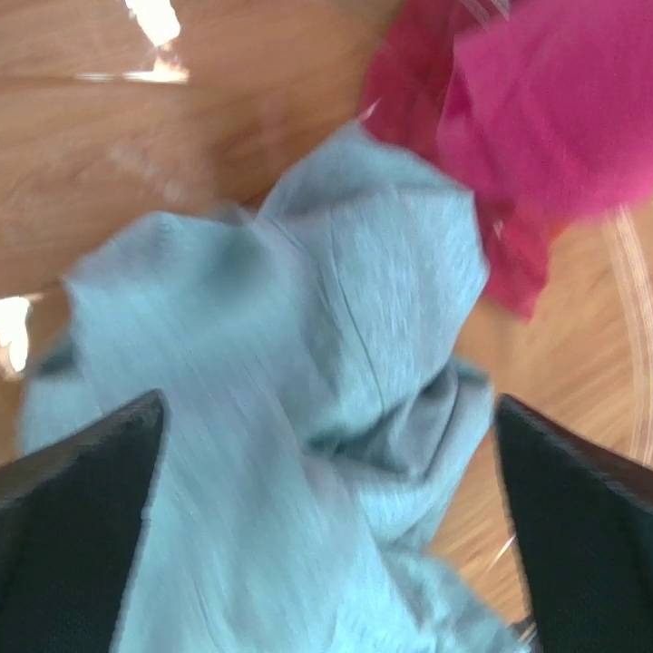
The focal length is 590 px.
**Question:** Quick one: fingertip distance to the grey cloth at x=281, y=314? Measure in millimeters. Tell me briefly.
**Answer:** The distance separating the grey cloth at x=281, y=314 from the fingertips is 112 millimeters.

